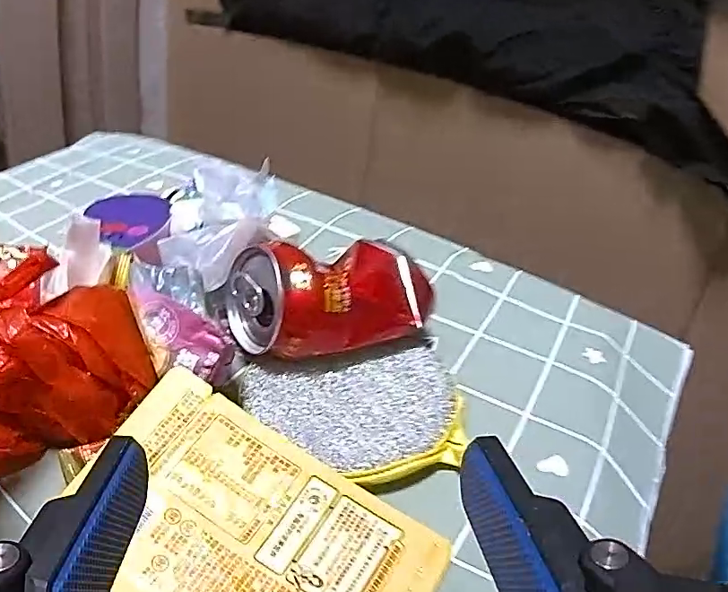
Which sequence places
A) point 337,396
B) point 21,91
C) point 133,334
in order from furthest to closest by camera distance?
point 21,91 → point 337,396 → point 133,334

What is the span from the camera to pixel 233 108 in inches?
32.76

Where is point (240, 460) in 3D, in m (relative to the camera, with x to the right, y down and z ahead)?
(-0.049, 0.066, 0.211)

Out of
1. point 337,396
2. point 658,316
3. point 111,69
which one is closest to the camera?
point 337,396

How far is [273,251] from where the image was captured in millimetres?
258

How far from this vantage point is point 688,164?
16.90 inches

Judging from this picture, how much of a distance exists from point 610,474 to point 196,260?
0.245 metres

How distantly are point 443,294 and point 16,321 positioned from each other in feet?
0.846

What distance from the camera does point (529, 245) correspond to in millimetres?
590

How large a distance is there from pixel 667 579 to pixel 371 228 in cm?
37.1

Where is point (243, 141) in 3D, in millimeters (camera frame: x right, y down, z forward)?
(-191, -250, 848)

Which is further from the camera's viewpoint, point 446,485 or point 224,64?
point 224,64

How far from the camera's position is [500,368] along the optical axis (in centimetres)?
30.9

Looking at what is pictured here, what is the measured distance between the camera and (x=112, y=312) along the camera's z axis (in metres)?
0.225

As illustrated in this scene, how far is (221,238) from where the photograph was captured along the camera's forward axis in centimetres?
27.5

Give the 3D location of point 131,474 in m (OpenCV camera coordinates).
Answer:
(-0.045, 0.036, 0.098)

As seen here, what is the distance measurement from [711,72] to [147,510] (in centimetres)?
53.2

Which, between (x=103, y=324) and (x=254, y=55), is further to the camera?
(x=254, y=55)

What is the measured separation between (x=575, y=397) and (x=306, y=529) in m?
0.173

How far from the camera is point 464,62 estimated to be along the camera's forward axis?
542 mm

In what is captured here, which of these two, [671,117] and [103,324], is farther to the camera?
[671,117]

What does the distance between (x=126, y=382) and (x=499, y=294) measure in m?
0.249

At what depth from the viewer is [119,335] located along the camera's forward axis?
22.2 cm
